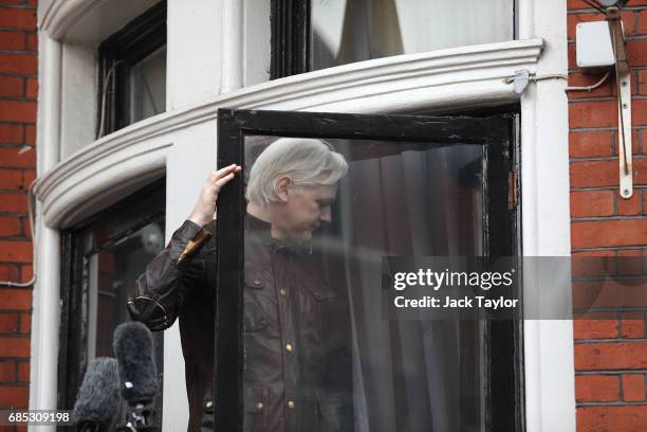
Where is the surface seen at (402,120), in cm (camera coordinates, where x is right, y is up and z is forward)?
(26, 32, 803)

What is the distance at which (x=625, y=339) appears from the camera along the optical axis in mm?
7760

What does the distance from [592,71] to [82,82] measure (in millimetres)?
3437

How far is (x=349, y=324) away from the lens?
797cm

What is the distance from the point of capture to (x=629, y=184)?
788 cm

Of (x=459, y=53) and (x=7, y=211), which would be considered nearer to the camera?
(x=459, y=53)

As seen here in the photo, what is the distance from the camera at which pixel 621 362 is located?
25.4 ft

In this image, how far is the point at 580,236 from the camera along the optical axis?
26.0 ft

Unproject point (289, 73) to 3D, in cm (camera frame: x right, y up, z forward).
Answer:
(-13, 56, 941)

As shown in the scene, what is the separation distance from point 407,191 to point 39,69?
123 inches

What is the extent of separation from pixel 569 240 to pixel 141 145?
7.74 feet

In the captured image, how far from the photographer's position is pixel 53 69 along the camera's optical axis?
10.7 meters

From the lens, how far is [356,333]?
797 centimetres

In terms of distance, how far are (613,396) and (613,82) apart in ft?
3.53

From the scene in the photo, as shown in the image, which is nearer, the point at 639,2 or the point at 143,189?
the point at 639,2

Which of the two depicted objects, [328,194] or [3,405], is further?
[3,405]

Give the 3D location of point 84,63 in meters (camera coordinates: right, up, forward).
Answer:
(-1.09, 0.69, 10.88)

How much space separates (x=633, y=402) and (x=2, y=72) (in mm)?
4030

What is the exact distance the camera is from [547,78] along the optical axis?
8.17 m

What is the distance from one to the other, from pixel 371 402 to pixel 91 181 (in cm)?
257

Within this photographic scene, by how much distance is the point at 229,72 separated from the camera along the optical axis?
924 centimetres
